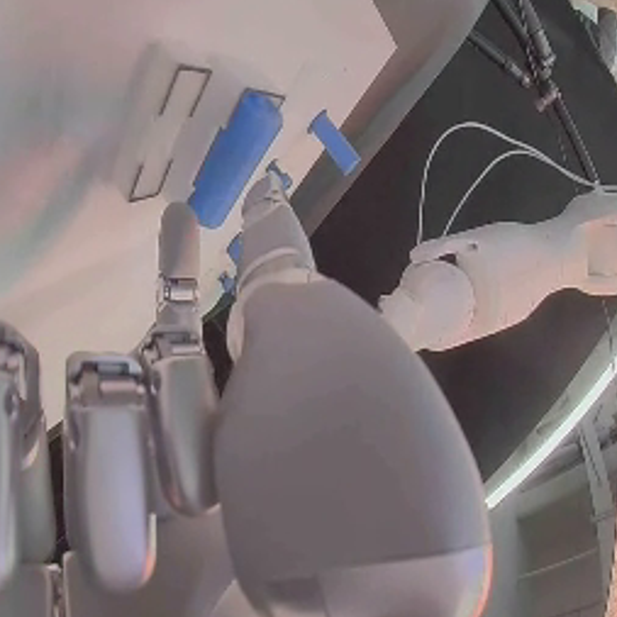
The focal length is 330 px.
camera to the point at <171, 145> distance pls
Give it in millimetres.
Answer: The depth is 121 millimetres.
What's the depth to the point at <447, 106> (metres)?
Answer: That's 0.62 metres.
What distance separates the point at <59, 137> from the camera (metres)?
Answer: 0.08 metres from the camera.
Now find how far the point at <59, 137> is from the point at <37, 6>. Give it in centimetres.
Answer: About 4 centimetres apart.
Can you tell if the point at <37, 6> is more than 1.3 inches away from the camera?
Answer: Yep
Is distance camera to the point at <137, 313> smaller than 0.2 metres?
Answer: Nope
